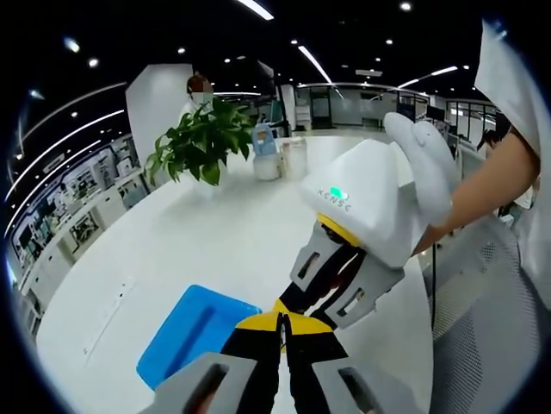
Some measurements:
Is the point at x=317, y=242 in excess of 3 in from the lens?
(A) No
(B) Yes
B
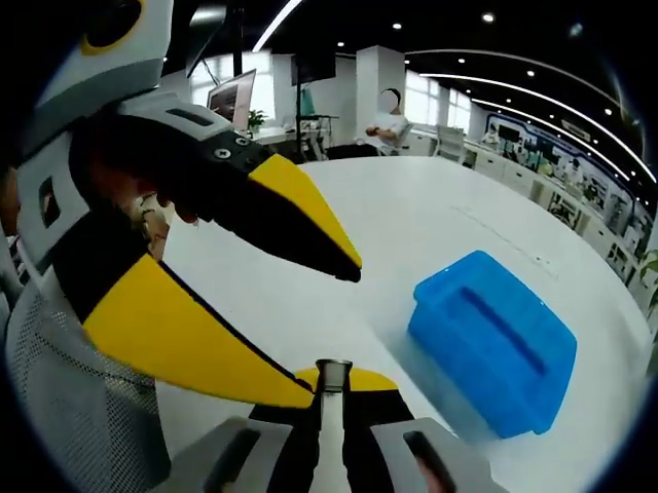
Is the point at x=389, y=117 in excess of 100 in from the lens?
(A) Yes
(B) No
B
